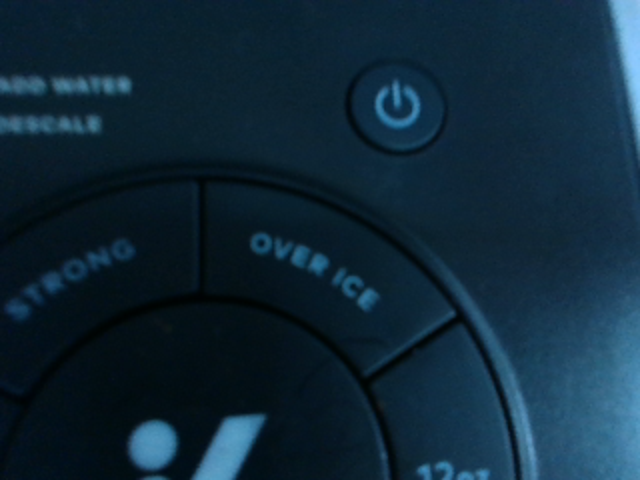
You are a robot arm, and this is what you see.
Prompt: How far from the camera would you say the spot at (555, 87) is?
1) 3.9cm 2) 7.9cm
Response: 2

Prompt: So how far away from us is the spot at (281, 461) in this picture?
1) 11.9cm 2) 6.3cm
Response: 2

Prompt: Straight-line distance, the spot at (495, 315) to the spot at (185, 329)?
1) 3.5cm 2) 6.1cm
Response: 1

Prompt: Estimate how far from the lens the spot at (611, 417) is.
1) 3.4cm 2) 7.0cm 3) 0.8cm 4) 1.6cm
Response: 2

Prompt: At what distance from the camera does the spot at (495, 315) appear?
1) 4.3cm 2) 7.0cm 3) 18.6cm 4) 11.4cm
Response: 2

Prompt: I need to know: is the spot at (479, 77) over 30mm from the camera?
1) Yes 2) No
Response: 1

